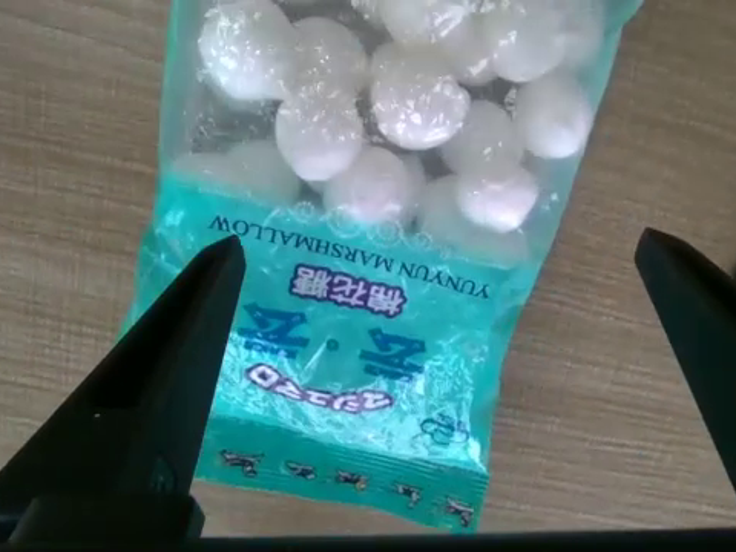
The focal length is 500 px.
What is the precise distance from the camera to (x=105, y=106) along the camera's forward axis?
0.17 metres

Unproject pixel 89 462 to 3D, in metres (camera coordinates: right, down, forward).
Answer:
(-0.036, 0.024, 0.068)

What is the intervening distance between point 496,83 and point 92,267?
5.71 inches

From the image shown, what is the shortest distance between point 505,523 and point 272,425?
0.10 m

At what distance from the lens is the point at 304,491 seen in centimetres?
17.9

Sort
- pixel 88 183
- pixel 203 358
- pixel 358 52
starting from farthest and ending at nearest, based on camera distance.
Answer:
pixel 88 183
pixel 358 52
pixel 203 358

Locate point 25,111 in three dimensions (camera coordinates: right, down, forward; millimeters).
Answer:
(-109, -53, 167)

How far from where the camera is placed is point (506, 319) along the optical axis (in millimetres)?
148

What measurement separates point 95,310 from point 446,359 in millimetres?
124

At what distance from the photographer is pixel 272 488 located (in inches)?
6.93

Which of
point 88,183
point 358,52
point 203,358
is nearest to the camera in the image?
point 203,358

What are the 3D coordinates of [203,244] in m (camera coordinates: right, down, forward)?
(-0.044, -0.008, 0.137)

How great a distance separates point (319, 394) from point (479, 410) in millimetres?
51

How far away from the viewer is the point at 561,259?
0.581 feet

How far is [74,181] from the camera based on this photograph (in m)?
0.17

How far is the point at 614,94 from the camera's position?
0.17m

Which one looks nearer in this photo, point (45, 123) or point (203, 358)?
point (203, 358)

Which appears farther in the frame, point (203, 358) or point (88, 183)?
point (88, 183)

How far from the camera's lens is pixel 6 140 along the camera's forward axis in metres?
0.17

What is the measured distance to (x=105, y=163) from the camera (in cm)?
17.1

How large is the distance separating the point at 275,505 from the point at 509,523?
0.310 ft

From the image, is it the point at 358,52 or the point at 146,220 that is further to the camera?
the point at 146,220

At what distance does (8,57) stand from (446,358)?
0.17 metres
